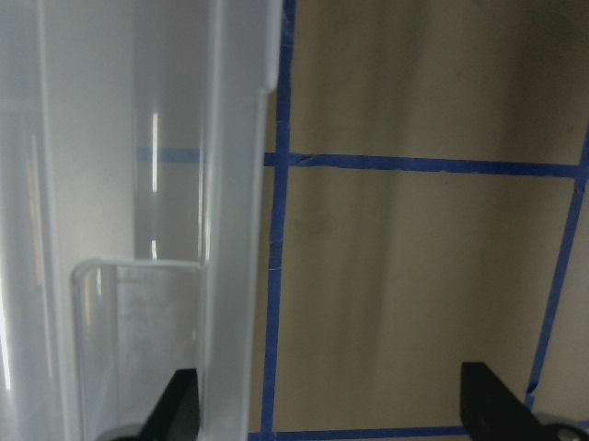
Query: how far away is the spot at x=455, y=341 from the camera in this shot
(Unit: mm) Format: JSON
Result: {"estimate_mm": 362}
Query: Check whether the distance from the camera to the spot at x=539, y=112 is below 440 millimeters. Format: JSON
Result: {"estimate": true}
Query: Looking at this photo, what's the depth of the spot at x=124, y=87? (Unit: mm) Format: JSON
Result: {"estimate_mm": 278}
Query: i need the depth for the spot at x=410, y=158
(Unit: mm) Format: JSON
Result: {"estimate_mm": 316}
Query: Checking: how far is the spot at x=410, y=59 from my camera right now? (Unit: mm) Format: JSON
Result: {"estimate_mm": 297}
Query: I want to know how far the spot at x=390, y=107 is from the camera. (Unit: mm) Format: JSON
Result: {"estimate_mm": 304}
